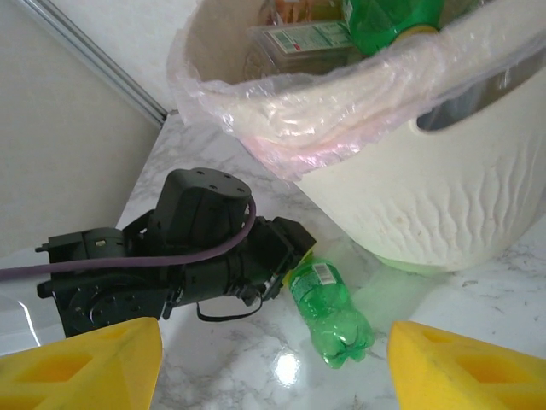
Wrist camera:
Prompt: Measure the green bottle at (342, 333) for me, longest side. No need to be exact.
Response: 11 cm.

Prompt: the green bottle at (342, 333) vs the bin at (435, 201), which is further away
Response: The green bottle.

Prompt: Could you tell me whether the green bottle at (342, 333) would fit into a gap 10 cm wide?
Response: Yes.

